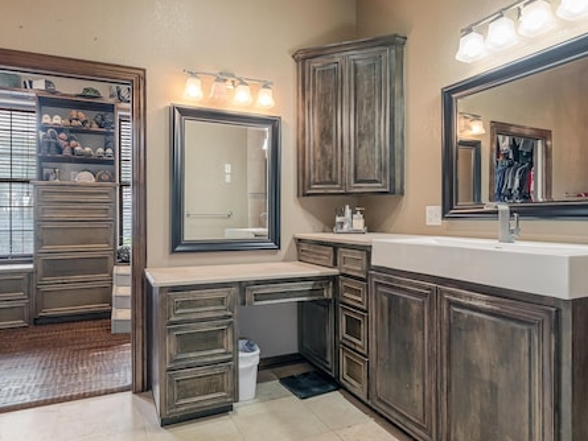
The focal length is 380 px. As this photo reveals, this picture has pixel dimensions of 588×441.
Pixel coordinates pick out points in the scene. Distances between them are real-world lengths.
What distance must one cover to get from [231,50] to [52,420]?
2.65 m

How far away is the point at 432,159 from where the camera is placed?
8.38 feet

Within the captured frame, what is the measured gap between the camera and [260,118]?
9.39ft

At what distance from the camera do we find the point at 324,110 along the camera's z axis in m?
2.91

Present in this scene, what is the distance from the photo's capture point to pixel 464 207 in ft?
7.62

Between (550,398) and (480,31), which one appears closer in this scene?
(550,398)

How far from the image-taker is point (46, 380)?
2.62 m

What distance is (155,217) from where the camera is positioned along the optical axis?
2.57 meters

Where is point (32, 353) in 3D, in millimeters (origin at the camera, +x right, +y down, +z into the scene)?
(-2218, 1125, 3149)

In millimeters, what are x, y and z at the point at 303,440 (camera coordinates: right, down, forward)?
(46, 1150, 1998)

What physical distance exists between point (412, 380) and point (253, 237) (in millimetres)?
1484

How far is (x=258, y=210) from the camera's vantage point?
2.91 meters

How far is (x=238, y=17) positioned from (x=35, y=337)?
135 inches

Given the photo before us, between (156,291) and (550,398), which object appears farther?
(156,291)

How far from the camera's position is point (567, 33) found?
5.97 feet

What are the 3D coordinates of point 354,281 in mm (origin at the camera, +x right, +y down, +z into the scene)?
(374, 382, 2384)

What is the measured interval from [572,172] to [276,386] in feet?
6.98

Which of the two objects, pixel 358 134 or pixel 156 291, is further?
pixel 358 134

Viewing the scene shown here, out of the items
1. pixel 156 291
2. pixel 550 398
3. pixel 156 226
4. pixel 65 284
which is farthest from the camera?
pixel 65 284

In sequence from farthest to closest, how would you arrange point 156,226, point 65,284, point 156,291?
1. point 65,284
2. point 156,226
3. point 156,291

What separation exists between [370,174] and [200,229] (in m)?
1.29

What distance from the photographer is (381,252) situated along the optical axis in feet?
6.88

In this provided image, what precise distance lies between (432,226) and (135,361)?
2169mm
